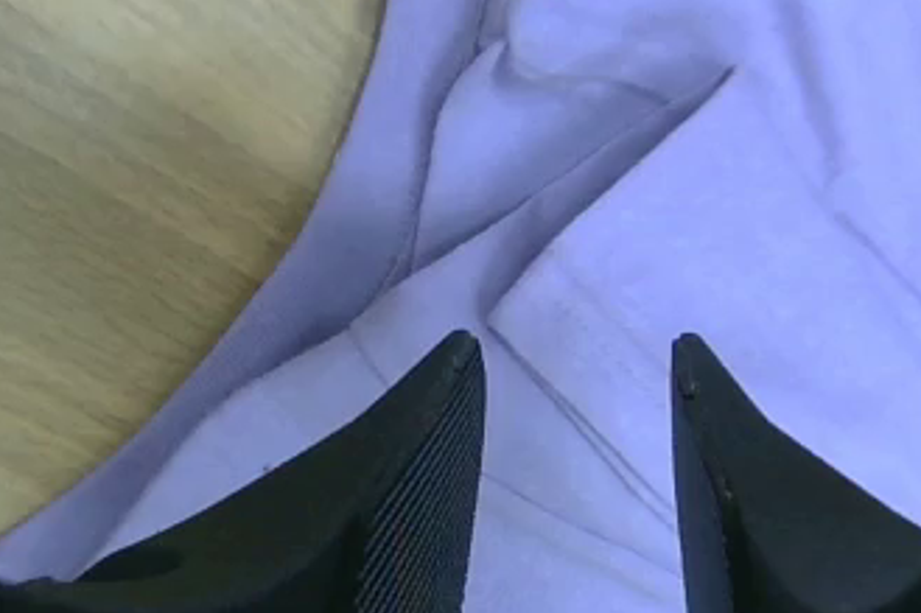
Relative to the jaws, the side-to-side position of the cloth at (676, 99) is 0.019 metres to the right.
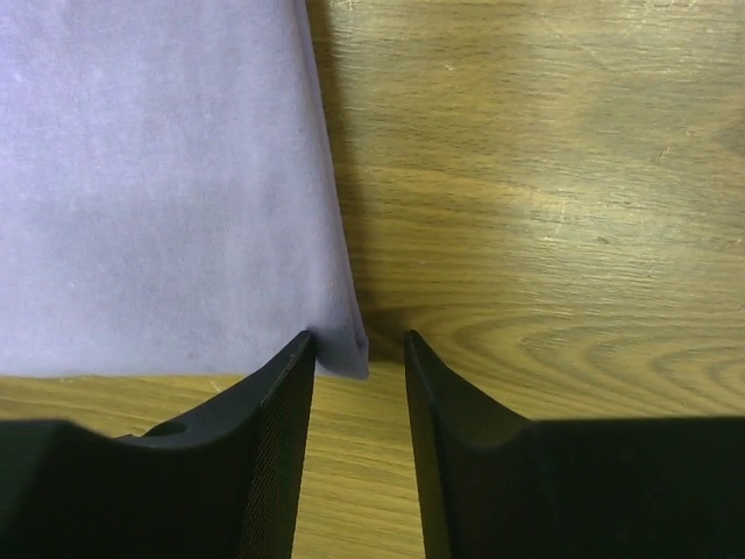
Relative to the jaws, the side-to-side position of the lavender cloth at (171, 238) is 0.059 metres to the left.
